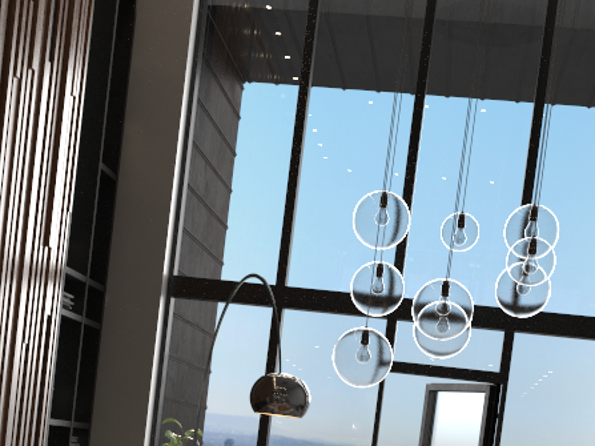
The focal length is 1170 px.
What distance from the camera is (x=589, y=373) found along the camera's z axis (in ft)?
28.0

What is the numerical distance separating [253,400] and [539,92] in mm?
3912

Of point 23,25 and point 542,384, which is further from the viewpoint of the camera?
point 542,384

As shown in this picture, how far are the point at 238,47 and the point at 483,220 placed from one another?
2262 millimetres

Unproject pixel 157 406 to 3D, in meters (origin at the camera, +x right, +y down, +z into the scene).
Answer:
(-1.06, 1.36, 8.77)

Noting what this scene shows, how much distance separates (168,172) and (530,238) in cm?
470

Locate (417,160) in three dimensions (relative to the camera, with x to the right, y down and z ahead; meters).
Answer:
(0.88, -0.43, 8.96)

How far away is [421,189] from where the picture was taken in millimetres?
8959

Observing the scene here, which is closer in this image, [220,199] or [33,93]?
[33,93]

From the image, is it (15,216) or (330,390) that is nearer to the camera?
(15,216)

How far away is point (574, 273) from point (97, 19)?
383cm

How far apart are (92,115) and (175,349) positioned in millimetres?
1788

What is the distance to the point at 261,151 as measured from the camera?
9169 mm

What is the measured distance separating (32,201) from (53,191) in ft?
1.11

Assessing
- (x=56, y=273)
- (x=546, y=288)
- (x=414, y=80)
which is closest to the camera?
(x=546, y=288)

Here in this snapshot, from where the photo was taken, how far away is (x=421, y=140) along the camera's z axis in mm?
9030

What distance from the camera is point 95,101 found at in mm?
8595

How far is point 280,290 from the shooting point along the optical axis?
8829mm

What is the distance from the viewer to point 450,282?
4.62m

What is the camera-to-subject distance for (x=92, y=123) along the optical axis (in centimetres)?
857

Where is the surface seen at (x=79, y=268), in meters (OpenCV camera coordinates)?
(-1.54, 0.31, 8.38)

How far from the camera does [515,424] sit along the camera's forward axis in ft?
28.0

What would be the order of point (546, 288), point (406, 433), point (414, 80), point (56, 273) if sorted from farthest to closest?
point (406, 433) → point (414, 80) → point (56, 273) → point (546, 288)
